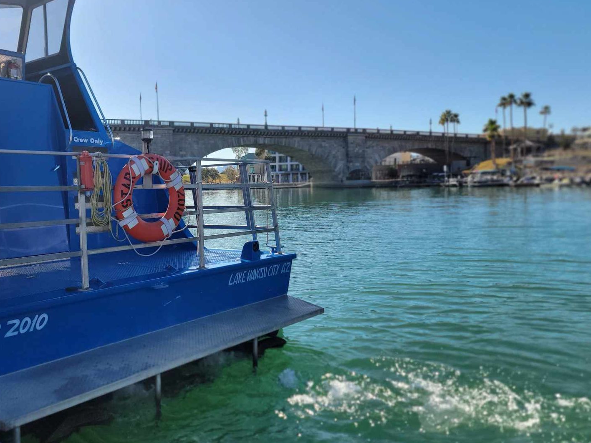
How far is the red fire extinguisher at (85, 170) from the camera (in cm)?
443.4
